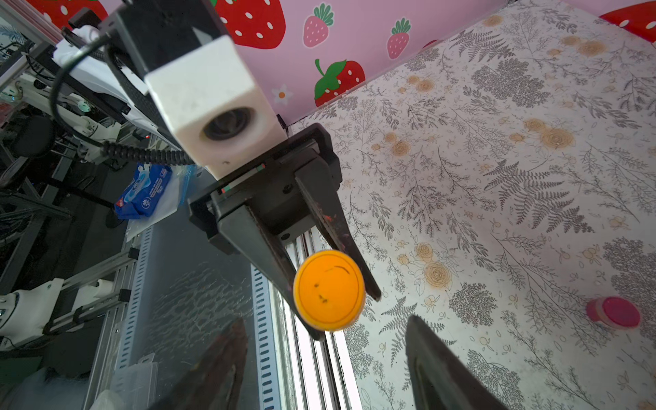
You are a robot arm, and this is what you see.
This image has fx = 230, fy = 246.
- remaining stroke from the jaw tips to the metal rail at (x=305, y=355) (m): 0.185
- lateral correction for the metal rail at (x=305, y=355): left
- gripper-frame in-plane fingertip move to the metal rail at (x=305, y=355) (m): 0.035 left / 0.317 down
